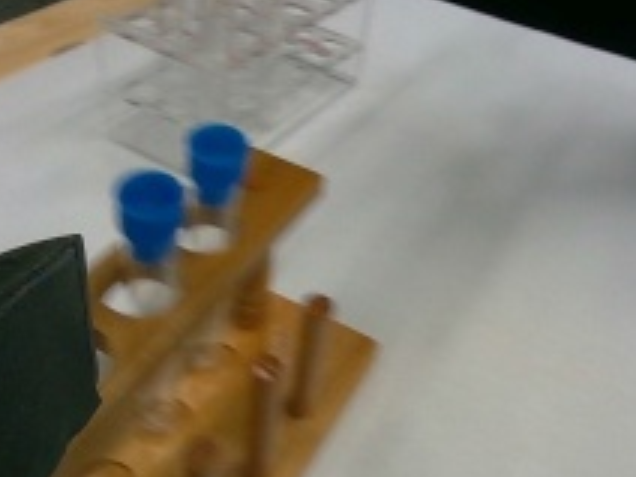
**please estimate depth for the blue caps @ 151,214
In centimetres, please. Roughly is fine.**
Depth: 15 centimetres.

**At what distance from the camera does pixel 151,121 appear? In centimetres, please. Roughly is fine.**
It's 39 centimetres away.

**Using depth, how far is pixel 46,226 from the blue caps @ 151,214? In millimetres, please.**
The distance is about 194 millimetres.

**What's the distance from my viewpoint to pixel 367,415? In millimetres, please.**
Depth: 257 millimetres.

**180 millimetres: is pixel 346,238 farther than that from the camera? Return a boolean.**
True

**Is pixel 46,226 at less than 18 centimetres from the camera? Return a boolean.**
False

